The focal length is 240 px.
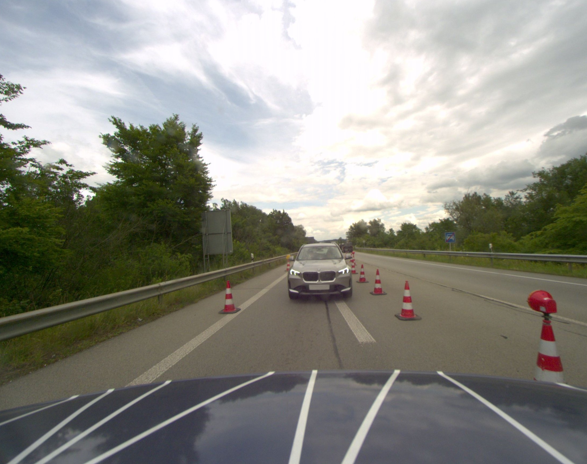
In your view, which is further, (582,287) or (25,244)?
(582,287)

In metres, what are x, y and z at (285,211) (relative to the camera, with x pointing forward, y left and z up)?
(50.32, 1.52, 4.10)

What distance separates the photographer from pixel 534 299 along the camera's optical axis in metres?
5.97

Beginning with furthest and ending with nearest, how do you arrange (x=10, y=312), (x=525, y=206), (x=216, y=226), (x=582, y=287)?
(x=525, y=206) > (x=216, y=226) > (x=582, y=287) > (x=10, y=312)

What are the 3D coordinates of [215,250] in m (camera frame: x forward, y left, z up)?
(13.92, 4.24, -1.09)

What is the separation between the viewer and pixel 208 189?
1422 cm

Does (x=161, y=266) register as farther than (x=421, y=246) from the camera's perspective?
No

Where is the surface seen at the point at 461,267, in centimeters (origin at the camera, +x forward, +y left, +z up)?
(1344, -992, -211)

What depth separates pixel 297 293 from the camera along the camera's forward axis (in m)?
6.37

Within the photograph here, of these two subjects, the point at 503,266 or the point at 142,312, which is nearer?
the point at 142,312

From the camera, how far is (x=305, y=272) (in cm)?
635

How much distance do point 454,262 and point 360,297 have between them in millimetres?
12500

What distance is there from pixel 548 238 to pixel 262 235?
39.2 meters

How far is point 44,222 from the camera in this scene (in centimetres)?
608

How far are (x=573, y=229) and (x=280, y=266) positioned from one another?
60.4 feet

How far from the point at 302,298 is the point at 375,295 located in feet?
7.73

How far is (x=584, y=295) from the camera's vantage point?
6.00m

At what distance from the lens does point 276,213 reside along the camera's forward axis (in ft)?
156

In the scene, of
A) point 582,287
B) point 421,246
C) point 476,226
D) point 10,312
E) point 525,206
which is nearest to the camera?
point 10,312

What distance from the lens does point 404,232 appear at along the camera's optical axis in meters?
58.7

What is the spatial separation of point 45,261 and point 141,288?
366 centimetres

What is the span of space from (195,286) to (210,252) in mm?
6131

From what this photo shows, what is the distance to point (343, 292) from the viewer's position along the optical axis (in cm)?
635
